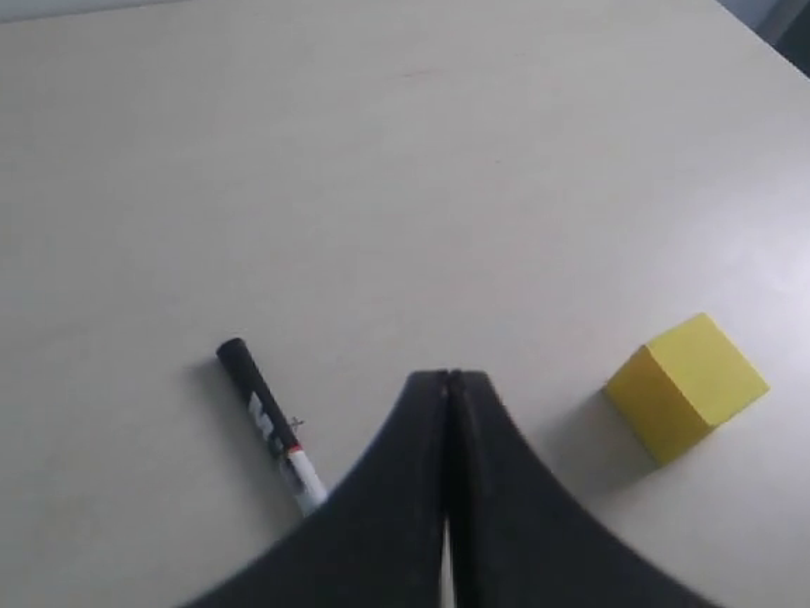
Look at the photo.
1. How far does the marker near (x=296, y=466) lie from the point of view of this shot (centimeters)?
Approx. 37.2 centimeters
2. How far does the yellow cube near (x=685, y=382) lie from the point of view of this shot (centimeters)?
Approx. 39.6 centimeters
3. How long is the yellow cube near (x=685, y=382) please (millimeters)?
Approx. 81 millimeters
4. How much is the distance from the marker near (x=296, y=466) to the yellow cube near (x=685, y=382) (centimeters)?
Approx. 22.2 centimeters
